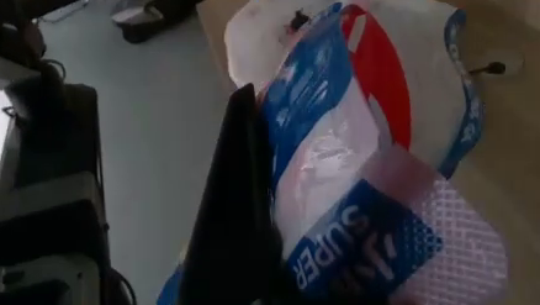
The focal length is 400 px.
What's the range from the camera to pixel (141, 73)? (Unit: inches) I'd estimate 88.1 in.
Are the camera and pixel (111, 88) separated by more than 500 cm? no
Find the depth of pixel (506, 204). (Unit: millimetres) Maybe 512 mm.
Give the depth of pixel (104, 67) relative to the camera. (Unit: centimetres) The depth is 239.0 cm.
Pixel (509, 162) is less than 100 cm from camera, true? yes
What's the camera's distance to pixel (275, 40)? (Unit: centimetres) Looks like 76.5 cm.
